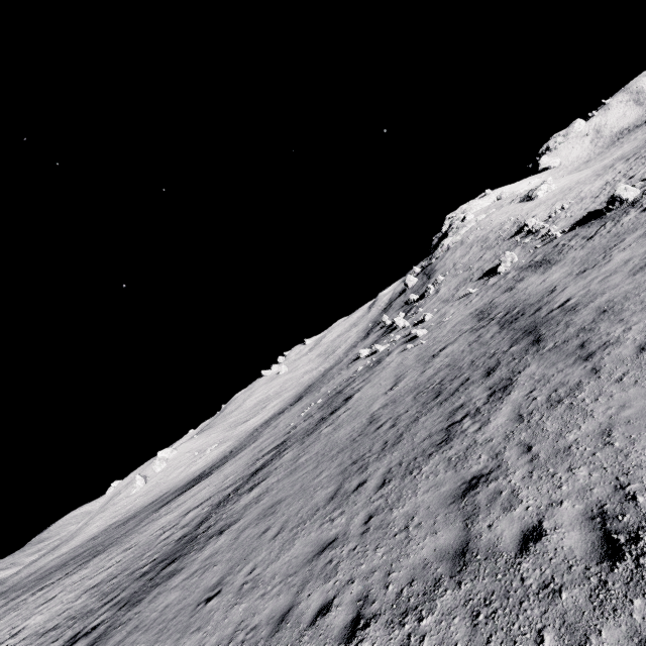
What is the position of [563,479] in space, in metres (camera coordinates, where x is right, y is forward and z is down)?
(4.15, 5.57, 2.70)

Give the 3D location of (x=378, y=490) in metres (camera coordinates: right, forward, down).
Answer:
(1.56, 9.18, 4.75)

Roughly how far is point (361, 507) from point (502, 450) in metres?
4.00

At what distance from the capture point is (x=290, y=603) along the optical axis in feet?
23.1

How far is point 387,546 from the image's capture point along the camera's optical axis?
6781 mm

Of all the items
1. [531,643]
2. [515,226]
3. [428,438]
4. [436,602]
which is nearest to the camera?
[531,643]

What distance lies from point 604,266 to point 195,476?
162 feet

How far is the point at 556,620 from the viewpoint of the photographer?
380 cm

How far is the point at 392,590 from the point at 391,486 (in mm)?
3359

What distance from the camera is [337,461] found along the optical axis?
43.8 feet

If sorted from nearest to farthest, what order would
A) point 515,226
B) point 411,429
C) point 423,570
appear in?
point 423,570
point 411,429
point 515,226

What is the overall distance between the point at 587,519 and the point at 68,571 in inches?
1530

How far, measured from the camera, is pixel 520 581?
446cm

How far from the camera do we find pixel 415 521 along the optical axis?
6961 mm

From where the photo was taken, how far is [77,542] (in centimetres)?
4647

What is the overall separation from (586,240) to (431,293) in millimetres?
32507

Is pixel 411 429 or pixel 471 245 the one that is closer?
pixel 411 429

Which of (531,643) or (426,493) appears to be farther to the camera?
(426,493)

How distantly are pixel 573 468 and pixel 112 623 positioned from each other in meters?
16.6

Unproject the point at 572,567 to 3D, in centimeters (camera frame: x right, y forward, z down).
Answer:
(326, 421, 319)

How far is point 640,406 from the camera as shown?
6.02 metres

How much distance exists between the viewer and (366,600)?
5.82m

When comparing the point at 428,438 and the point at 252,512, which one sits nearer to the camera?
the point at 428,438
